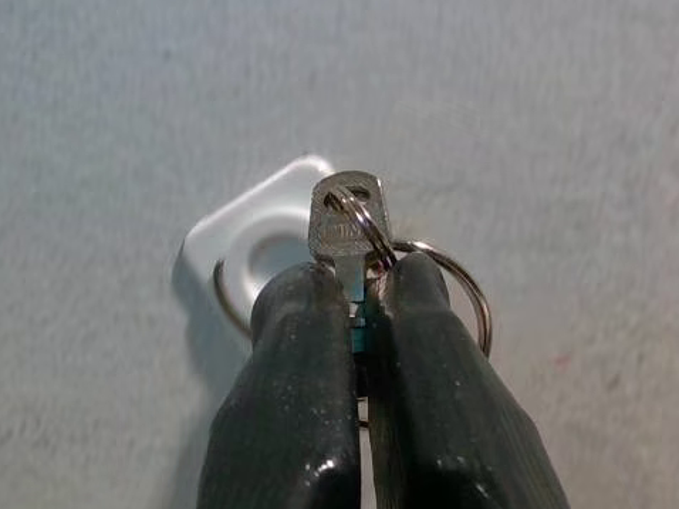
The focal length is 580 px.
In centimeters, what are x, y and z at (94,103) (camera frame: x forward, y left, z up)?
(13.7, 6.0, 3.7)

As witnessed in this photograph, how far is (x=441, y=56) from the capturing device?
0.414ft

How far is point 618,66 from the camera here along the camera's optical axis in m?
0.124

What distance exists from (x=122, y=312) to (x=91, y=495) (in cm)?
5.3

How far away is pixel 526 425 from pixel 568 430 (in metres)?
0.078

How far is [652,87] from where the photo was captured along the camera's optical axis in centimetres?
12.4

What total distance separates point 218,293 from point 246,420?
76 mm

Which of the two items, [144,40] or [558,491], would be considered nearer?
[558,491]

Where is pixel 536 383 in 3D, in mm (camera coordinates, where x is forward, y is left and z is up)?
(134, -44, -29)

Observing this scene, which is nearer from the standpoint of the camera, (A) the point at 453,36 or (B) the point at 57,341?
(A) the point at 453,36

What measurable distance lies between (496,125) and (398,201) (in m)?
0.026

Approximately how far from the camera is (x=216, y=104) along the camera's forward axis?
0.437 feet

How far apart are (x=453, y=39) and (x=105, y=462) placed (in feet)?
0.449

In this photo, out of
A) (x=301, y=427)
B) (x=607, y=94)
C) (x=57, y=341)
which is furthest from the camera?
(x=57, y=341)

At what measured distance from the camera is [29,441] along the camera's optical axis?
0.503 feet

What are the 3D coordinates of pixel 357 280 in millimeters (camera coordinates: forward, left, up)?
(106, -3, -5)

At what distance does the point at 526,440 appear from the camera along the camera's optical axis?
65mm

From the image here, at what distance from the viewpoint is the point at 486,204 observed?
0.424ft

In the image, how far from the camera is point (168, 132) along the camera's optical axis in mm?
136

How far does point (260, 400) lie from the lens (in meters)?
0.064

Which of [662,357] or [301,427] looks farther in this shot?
[662,357]

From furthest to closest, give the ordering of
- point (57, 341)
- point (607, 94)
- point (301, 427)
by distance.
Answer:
point (57, 341)
point (607, 94)
point (301, 427)
